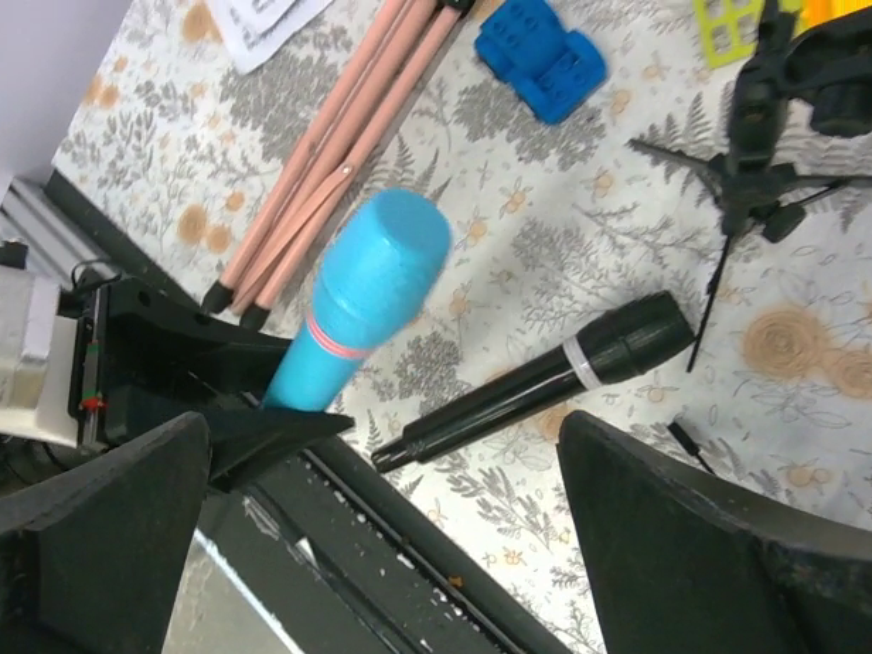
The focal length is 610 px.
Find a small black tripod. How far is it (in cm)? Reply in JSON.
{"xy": [741, 177], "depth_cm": 24.5}
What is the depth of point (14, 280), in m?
0.220
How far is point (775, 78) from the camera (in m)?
0.198
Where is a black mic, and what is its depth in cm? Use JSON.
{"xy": [641, 333], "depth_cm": 36.2}
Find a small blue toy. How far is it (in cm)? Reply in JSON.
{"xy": [541, 57], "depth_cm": 42.1}
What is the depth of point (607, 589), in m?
0.117
